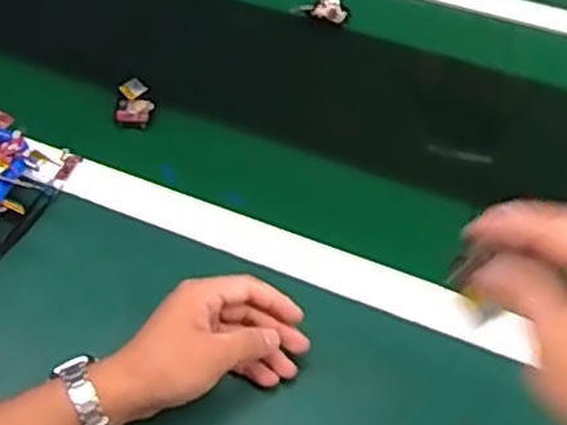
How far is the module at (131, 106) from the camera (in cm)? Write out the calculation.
Edges: (134, 77), (135, 128)
True size: about 5.1 cm
Size in the image = sqrt((135 - 134)^2 + (128 - 77)^2) = 51 px
Focal length: about 750 px
Depth = focal length * true size / size in the image = 750 * 5.1 / 51 = 75.0 cm
